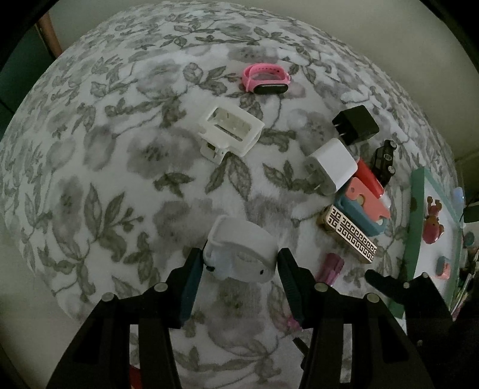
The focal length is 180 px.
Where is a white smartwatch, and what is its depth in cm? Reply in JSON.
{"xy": [239, 254], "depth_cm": 12.0}
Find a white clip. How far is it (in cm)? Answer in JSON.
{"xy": [230, 129], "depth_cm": 16.7}
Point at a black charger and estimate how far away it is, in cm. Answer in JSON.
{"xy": [356, 124], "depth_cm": 16.8}
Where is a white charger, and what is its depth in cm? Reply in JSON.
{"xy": [332, 168], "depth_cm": 15.1}
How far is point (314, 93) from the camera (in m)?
0.200
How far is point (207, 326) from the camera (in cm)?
13.7
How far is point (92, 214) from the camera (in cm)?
14.2
